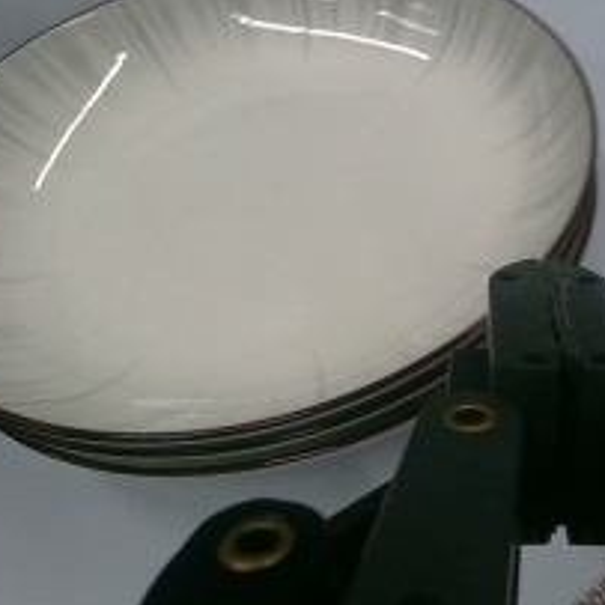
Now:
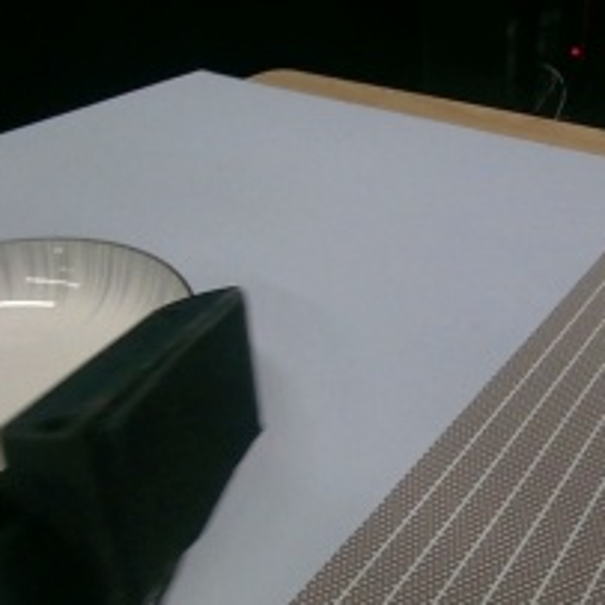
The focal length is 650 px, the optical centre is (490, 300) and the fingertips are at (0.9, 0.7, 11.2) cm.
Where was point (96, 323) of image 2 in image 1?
[440, 84]
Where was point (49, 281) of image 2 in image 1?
[402, 21]
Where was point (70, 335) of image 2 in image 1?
[410, 93]
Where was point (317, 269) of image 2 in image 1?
out of view
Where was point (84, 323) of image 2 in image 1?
[432, 82]
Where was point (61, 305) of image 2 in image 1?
[416, 55]
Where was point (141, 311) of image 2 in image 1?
[489, 80]
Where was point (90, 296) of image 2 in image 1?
[443, 49]
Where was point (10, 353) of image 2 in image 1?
[343, 101]
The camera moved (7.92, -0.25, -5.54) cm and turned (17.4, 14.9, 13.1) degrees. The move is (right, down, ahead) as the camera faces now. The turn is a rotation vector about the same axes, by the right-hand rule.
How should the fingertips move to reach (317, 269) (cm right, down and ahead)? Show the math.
Match in image 1: out of view, so can't triangulate
Estimated depth ≈ 34.5 cm
Right of the camera = (x - centre x) * depth / focal length = (317 - 490) * 34.5 / 650 = -9.2 cm
Down from the camera = (y - centre y) * depth / focal length = (269 - 300) * 34.5 / 650 = -1.6 cm
From the fingertips = (right, down, depth) - fingertips = (-9.2, -1.6, 34.5) - (0.9, 0.7, 11.2) = (-10.1, -2.3, 23.3) cm
Is that point where the fingertips would close? no
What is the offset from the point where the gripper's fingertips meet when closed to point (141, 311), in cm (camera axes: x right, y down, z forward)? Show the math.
Match in image 1: (489, 80)
Lens distortion: small
Corrected for the turn = (489, 80) rotated by (-17.4, -14.9, -13.1) degrees = (293, 305)
Parallax in x = 293 - 141 = 152 px
Pixels from centre = 293 - 490 = -197 px
Depth = (focal length * move right - pixels from centre * move ahead) / parallax = (650 * 7.92 - (-197) * (-5.54)) / 152 = (5148 - 1091.38) / 152 = 4056.62 / 152 = 26.7 cm
Right of the camera = (x - centre x) * depth / focal length = (141 - 490) * 26.7 / 650 = -14.3 cm
Down from the camera = (y - centre y) * depth / focal length = (311 - 300) * 26.7 / 650 = 0.5 cm
From the fingertips = (right, down, depth) - fingertips = (-14.3, 0.5, 26.7) - (0.9, 0.7, 11.2) = (-15.2, -0.2, 15.5) cm
Is that point where the fingertips would close? no
